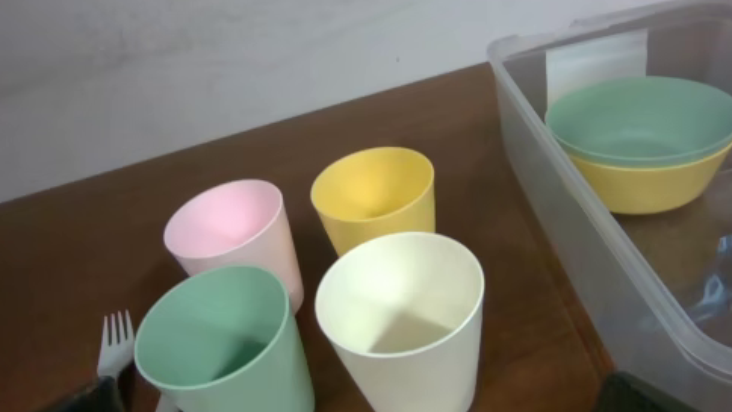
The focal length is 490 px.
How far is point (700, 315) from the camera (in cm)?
27.3
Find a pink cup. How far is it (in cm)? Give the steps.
Location: (229, 227)
Edge pixels: (177, 210), (293, 251)
Size in the image = sqrt((293 - 177)^2 + (251 - 210)^2) = 123 px
True size: about 8.0 cm
Distance from the camera = focal length * true size / size in the image = 490 * 8.0 / 123 = 31.9 cm
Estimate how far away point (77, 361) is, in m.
0.355
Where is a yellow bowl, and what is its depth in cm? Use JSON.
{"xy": [634, 190], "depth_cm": 32.8}
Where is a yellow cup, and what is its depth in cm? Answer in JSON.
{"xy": [372, 190], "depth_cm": 33.6}
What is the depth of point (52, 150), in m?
0.579
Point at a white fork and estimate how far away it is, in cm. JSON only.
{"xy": [117, 326], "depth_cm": 37.4}
